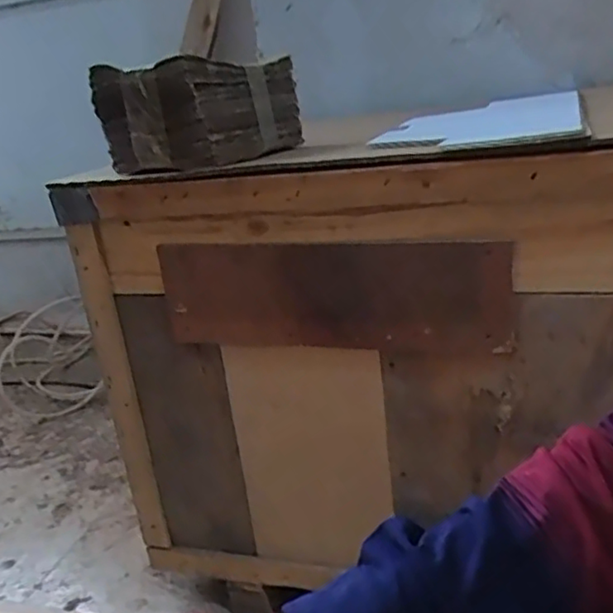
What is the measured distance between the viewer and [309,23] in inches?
44.43

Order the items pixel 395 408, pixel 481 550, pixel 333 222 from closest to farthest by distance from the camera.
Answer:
1. pixel 481 550
2. pixel 333 222
3. pixel 395 408

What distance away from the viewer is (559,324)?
0.645 m

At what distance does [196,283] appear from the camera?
29.69 inches

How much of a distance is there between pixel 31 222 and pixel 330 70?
1215 millimetres

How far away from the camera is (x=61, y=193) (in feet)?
2.361

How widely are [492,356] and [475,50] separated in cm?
64.1

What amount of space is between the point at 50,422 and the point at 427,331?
109.8cm

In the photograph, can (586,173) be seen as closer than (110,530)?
Yes

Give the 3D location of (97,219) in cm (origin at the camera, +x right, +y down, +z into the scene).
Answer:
(-23.7, -9.8, 74.4)

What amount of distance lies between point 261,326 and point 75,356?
1.242 metres

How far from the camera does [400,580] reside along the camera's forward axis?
1.121 ft

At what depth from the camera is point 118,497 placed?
3.951 ft

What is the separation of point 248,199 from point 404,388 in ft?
0.876

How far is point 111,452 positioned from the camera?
137.2 centimetres

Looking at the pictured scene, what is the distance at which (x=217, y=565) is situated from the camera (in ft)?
2.935

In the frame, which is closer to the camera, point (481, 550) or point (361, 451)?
point (481, 550)

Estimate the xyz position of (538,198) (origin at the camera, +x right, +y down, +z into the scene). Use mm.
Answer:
(211, -99, 599)

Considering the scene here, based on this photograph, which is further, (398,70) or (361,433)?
(398,70)

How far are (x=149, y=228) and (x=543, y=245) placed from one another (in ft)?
1.378

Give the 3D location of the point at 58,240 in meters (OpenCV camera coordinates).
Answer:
(-0.743, -0.198, 1.969)

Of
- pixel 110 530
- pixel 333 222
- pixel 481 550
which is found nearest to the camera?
pixel 481 550

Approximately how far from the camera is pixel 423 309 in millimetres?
673
